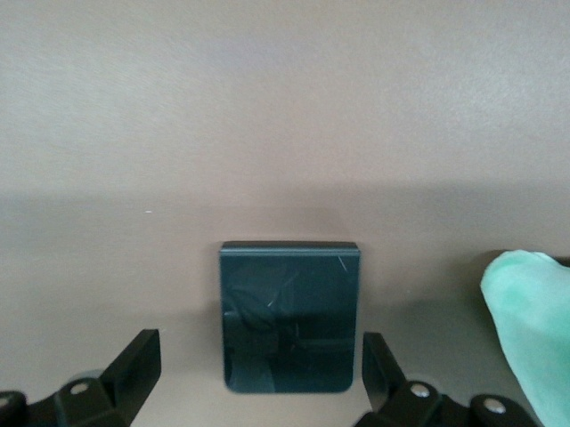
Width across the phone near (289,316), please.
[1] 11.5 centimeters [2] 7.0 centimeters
2

